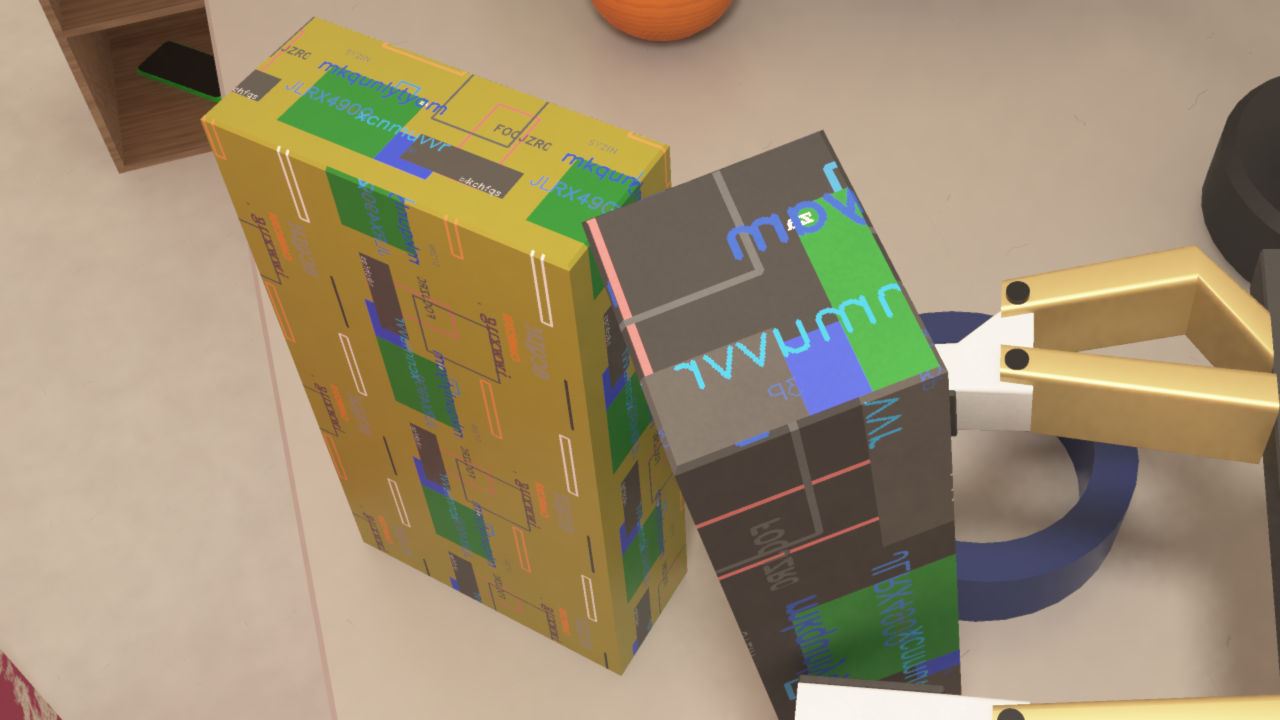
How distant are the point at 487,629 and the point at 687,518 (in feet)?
0.237

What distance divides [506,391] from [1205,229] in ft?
1.018

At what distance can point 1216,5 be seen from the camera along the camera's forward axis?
0.596m

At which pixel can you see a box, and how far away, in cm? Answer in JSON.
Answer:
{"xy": [462, 326], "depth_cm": 31.5}

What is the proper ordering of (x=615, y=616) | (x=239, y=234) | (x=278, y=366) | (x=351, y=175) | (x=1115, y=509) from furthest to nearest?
1. (x=239, y=234)
2. (x=278, y=366)
3. (x=1115, y=509)
4. (x=615, y=616)
5. (x=351, y=175)

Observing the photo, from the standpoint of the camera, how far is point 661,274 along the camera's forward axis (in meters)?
0.195

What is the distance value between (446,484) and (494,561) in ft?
0.112

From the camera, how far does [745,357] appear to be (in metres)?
0.185

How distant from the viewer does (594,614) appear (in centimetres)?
39.4

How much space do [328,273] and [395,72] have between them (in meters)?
0.050

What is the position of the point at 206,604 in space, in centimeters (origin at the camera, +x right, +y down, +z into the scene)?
(-43.2, 24.3, 140.4)

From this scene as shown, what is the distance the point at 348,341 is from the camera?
35.1 centimetres

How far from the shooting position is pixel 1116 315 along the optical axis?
0.898 feet

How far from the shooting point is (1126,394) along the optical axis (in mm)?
257

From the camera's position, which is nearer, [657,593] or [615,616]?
[615,616]

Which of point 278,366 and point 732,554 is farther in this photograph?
point 278,366

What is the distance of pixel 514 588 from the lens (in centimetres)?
41.1

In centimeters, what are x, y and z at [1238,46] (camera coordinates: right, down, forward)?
(24.6, -12.9, 57.9)
